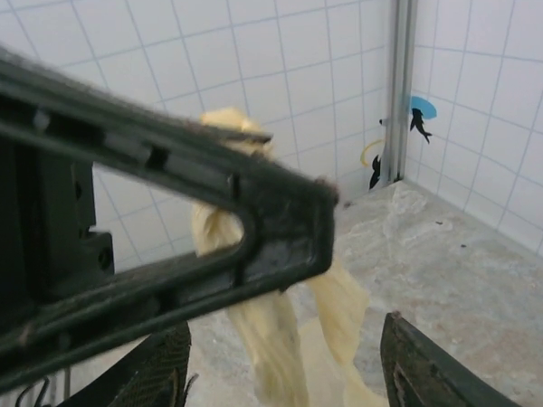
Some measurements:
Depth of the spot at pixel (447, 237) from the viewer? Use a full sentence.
From the viewpoint of this photo, the spot at pixel (447, 237) is 24.8 inches away.
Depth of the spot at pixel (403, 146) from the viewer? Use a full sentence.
From the viewpoint of this photo, the spot at pixel (403, 146) is 31.3 inches away.
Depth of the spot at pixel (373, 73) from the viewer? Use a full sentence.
From the viewpoint of this photo, the spot at pixel (373, 73) is 27.7 inches away.
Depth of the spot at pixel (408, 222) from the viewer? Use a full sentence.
From the viewpoint of this photo, the spot at pixel (408, 222) is 26.7 inches away.
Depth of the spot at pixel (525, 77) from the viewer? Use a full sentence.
From the viewpoint of this photo, the spot at pixel (525, 77) is 20.0 inches away.
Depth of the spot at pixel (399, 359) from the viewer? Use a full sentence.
From the viewpoint of this photo, the spot at pixel (399, 359) is 3.1 inches away.
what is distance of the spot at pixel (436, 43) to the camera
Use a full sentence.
Relative to the camera, the spot at pixel (436, 43) sits at a depth of 24.7 inches.
